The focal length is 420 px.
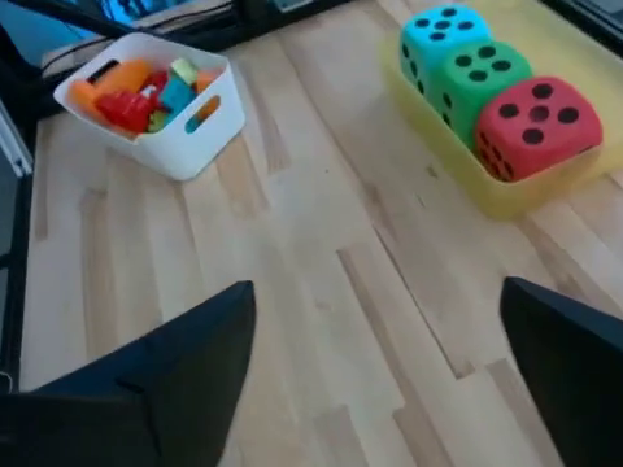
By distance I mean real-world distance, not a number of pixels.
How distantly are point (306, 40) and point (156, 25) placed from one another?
0.926 feet

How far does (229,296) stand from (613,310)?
13.77 inches

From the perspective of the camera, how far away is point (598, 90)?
16.80 inches

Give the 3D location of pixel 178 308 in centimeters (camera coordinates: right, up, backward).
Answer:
(-12.6, -7.2, -41.9)

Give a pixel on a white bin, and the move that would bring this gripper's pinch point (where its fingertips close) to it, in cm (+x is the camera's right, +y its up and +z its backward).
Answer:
(182, 147), offset (-15.9, 11.2, -36.4)

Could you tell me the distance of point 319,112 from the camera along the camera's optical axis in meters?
0.528

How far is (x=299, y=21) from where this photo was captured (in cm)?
65.3

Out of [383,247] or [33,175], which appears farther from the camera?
[33,175]

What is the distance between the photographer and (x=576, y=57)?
446 millimetres

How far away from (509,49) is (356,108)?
7.42 inches

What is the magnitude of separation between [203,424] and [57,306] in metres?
0.446

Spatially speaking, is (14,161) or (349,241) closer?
(349,241)

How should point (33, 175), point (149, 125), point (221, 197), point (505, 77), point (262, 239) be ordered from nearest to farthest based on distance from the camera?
point (505, 77) < point (262, 239) < point (221, 197) < point (149, 125) < point (33, 175)

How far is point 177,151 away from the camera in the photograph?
1.544 feet

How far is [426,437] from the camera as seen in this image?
12.07 inches

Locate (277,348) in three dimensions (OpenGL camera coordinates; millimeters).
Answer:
(-29, -100, -372)

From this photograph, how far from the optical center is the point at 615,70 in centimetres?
39.2

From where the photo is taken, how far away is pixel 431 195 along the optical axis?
422mm
